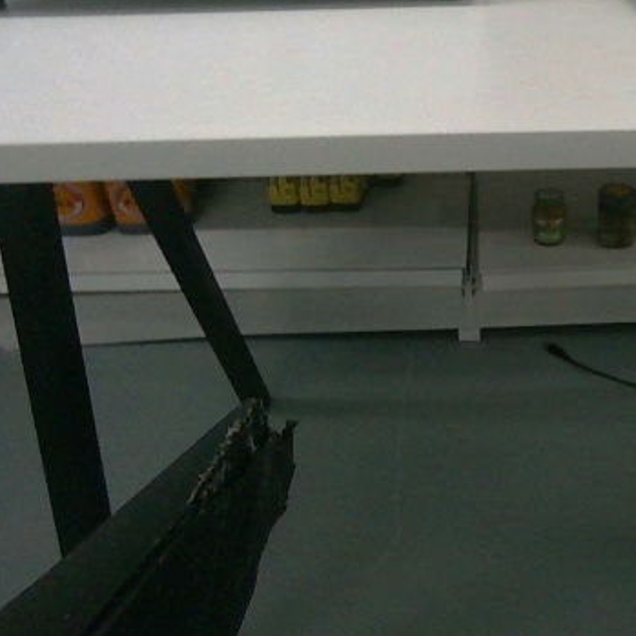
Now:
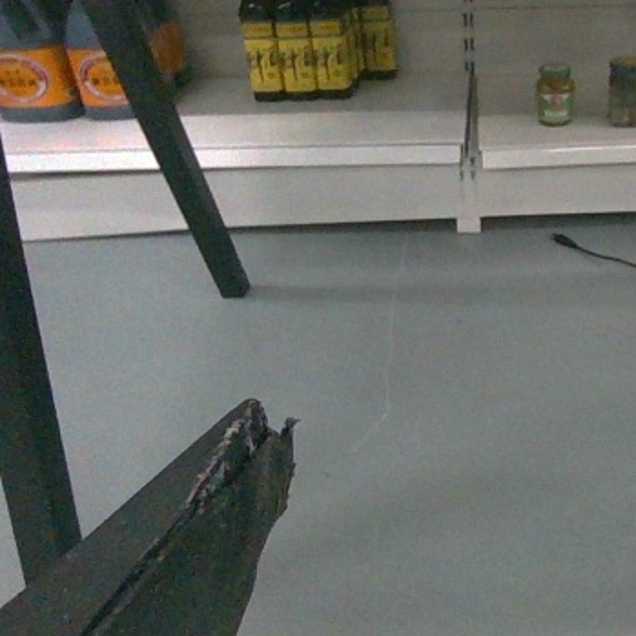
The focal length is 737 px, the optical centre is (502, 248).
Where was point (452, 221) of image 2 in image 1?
[454, 331]
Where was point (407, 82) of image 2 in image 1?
[412, 194]
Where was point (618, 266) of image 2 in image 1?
[605, 380]
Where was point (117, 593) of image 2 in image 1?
on the gripper
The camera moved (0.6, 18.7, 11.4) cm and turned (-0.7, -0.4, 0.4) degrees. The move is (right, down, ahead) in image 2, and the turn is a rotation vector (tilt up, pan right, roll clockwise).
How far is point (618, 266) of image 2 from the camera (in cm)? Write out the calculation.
Same point in image 1: (605, 380)
Lens distortion: small
With the camera's turn undone = (605, 380) rotated by (0.7, 0.4, -0.4) degrees = (611, 370)
Shift in y = 370 - 266 = 104 px
Pixels from centre = 370 - 248 = 122 px
Depth = (focal length * move down - pixels from centre * move ahead) / shift = (737 * 18.7 - 122 * 11.4) / 104 = (13781.9 - 1390.8) / 104 = 12391.1 / 104 = 119.1 cm
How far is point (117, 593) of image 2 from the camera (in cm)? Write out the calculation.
Same point in image 1: it moves with the camera, so can't triangulate
Depth by eye ≈ 6.7 cm
